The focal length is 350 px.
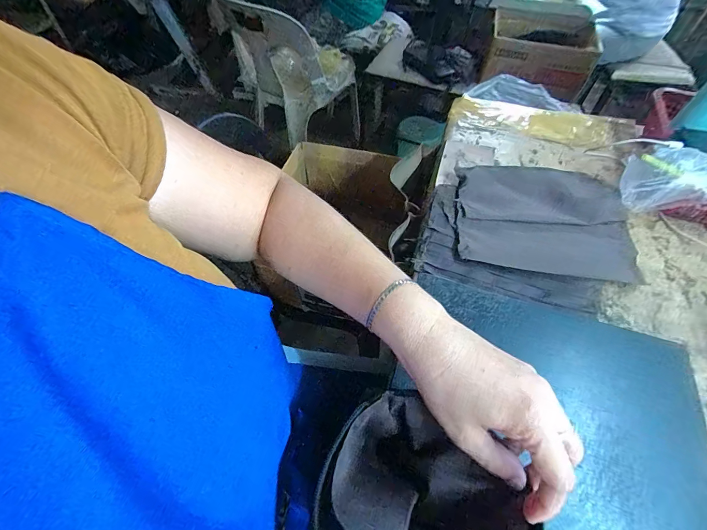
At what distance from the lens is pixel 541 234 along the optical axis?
1.615 feet

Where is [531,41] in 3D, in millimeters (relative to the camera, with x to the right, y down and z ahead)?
(620, -777, 1211)

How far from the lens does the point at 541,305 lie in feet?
1.400

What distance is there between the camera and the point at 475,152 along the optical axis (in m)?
0.603

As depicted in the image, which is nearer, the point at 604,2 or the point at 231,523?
the point at 231,523

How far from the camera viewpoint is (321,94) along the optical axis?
1.537 metres

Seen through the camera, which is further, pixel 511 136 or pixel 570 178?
pixel 511 136

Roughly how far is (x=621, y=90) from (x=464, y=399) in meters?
2.125

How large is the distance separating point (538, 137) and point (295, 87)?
1.225m

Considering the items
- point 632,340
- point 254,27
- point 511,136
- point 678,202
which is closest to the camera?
point 632,340

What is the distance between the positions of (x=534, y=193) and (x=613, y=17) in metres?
1.600

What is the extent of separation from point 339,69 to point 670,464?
175.9cm

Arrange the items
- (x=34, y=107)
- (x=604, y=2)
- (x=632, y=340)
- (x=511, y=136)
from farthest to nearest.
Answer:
1. (x=604, y=2)
2. (x=511, y=136)
3. (x=632, y=340)
4. (x=34, y=107)

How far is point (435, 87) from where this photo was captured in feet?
4.593

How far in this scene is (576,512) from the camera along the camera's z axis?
296 mm

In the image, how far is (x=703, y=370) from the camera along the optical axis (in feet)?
1.281

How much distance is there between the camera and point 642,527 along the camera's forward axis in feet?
0.955

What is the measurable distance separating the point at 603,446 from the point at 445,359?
22.9 centimetres

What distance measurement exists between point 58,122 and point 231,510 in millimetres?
211

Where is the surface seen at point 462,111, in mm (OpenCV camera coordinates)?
(216, -303, 688)

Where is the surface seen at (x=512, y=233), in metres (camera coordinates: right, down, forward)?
(0.222, -0.045, 0.488)

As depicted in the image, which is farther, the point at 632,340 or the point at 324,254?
the point at 632,340

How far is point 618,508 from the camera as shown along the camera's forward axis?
299 mm
